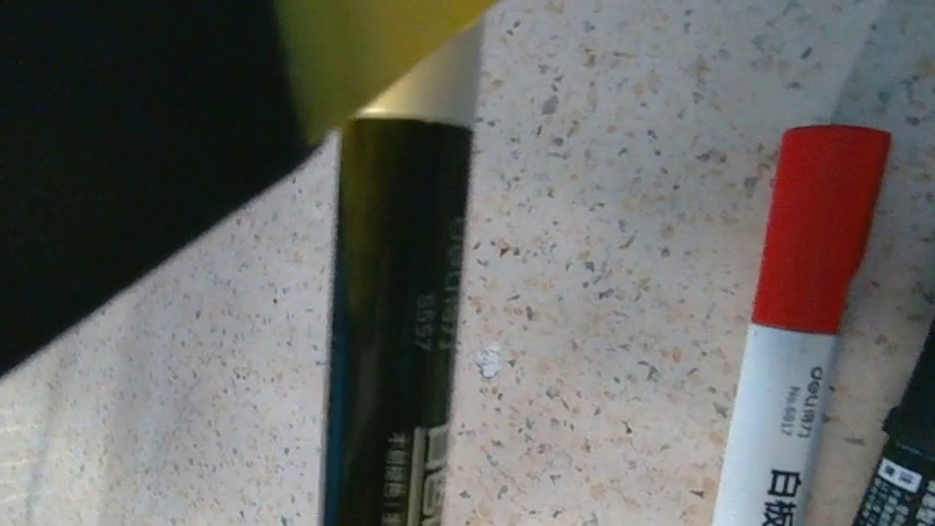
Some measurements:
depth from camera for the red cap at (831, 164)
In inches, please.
4.6 inches
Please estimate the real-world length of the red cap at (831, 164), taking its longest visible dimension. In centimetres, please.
3.8 centimetres
